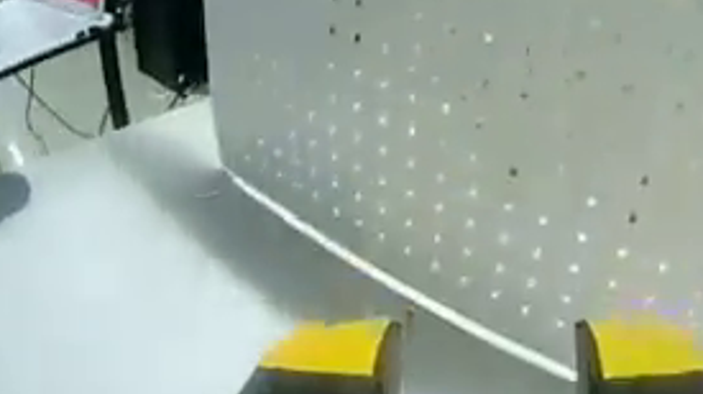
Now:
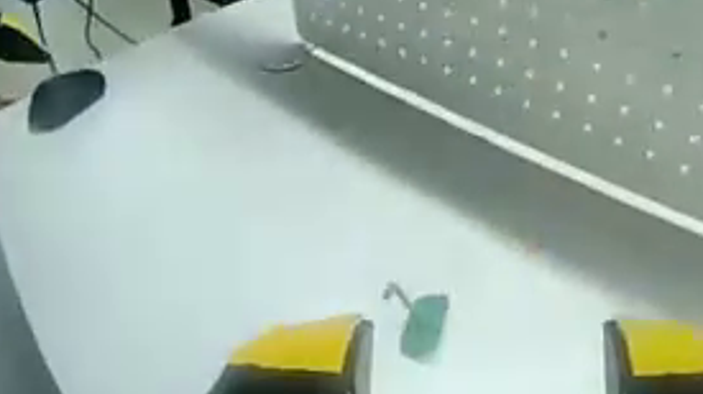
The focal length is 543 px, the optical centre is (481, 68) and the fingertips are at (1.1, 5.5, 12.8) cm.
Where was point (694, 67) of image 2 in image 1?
[602, 249]
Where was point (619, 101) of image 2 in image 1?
[526, 274]
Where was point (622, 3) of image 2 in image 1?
[527, 180]
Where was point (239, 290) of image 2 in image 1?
out of view
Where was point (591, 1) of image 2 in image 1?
[496, 175]
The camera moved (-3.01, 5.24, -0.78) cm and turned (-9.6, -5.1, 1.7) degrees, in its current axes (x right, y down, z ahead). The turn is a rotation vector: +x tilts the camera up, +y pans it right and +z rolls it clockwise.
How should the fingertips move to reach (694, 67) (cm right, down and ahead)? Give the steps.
Match in image 1: (602, 249)
Lens distortion: too large to triangulate
Estimated depth ≈ 31.4 cm
Right of the camera ≈ 13.0 cm
Down from the camera ≈ 0.0 cm
Offset = (right, down, depth) - fingertips = (13.0, 0.0, 31.4) - (1.1, 5.5, 12.8) = (11.9, -5.5, 18.6) cm
Between the fingers? no
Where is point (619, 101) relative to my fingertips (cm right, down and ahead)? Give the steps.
Match in image 1: (526, 274)
Lens distortion: too large to triangulate
Estimated depth ≈ 35.8 cm
Right of the camera ≈ 9.4 cm
Down from the camera ≈ 2.2 cm
Offset = (right, down, depth) - fingertips = (9.4, 2.2, 35.8) - (1.1, 5.5, 12.8) = (8.3, -3.3, 23.0) cm
Between the fingers? no
